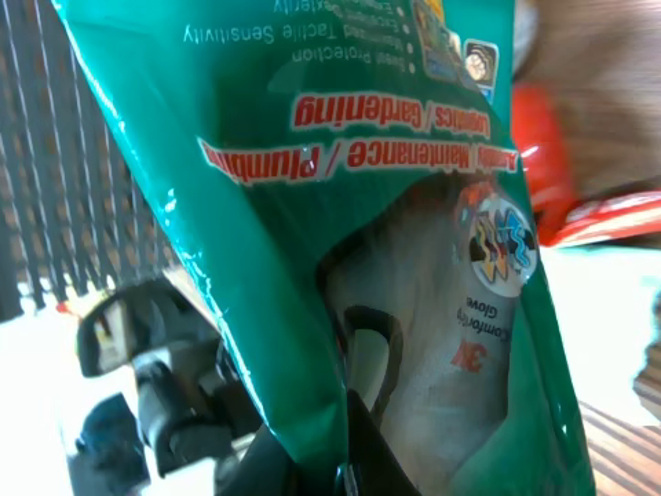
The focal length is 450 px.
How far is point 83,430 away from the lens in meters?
2.186

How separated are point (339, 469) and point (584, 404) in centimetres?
21.6

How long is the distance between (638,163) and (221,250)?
0.666 feet

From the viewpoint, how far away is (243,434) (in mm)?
429

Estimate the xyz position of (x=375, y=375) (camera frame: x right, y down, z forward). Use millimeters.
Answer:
(10, 28, 99)

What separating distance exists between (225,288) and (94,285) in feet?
1.637

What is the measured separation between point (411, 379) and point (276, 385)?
0.043 meters

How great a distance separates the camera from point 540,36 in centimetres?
22.3

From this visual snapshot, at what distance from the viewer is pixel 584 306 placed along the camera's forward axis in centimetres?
22.8

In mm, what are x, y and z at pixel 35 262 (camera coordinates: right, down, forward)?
(-302, 15, 447)

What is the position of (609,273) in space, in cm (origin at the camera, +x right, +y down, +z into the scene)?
(13.4, 1.2, 21.6)

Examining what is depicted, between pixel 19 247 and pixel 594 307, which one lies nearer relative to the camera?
pixel 594 307

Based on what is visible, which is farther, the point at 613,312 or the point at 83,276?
the point at 83,276

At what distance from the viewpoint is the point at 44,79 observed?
392 millimetres

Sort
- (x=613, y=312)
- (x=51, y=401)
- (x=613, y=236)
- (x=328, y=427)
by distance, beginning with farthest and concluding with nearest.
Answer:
(x=51, y=401), (x=613, y=312), (x=613, y=236), (x=328, y=427)

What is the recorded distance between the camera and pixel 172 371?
45.8 cm

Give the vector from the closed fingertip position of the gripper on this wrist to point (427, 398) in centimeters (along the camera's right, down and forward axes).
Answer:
(2.5, 0.1, 1.0)

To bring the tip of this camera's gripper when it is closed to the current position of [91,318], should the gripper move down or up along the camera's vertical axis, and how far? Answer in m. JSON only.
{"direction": "down", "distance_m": 0.245}

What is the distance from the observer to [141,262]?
52.8 centimetres

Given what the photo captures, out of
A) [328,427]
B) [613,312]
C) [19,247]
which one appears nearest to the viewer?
[328,427]

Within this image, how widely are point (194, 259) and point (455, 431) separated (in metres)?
0.076

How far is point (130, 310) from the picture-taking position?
1.866 meters

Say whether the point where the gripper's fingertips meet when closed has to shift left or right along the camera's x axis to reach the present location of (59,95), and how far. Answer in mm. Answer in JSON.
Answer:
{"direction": "left", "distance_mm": 249}

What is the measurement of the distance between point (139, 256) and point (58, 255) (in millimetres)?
87

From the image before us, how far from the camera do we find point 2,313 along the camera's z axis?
0.439 m

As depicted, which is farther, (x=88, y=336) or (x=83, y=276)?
(x=88, y=336)

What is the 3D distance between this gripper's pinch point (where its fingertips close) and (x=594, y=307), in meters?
0.186
